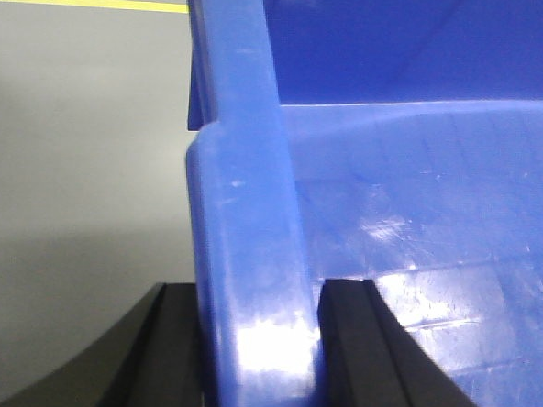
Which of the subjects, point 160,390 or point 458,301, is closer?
point 160,390

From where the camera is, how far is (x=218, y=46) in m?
0.10

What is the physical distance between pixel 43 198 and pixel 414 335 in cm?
113.7

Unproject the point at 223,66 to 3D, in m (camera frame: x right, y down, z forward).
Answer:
(-0.011, -0.031, 0.101)

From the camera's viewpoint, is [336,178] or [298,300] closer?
[298,300]

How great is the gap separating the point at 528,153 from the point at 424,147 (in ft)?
0.31

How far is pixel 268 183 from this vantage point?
4.13 inches

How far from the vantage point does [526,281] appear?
1.044 feet

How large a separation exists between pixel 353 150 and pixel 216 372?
0.771 ft

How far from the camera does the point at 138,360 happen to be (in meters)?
0.08

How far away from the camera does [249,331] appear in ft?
0.30

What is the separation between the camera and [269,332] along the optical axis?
9.1 cm

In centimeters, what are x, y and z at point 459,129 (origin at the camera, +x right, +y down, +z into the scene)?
(13.8, -5.5, 34.1)

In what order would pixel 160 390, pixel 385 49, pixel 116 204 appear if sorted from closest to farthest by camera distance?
pixel 160 390
pixel 385 49
pixel 116 204

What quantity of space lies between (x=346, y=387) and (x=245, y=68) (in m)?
0.07

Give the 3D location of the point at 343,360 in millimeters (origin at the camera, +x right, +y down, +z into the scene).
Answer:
(12, 27, 82)

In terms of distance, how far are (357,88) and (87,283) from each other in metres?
1.15

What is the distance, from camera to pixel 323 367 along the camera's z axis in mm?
92

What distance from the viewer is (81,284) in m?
1.25

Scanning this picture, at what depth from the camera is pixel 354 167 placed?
0.30 metres

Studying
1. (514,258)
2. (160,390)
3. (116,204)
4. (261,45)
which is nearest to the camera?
(160,390)

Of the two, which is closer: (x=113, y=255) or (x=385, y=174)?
(x=385, y=174)

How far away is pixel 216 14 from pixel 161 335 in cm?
7.4
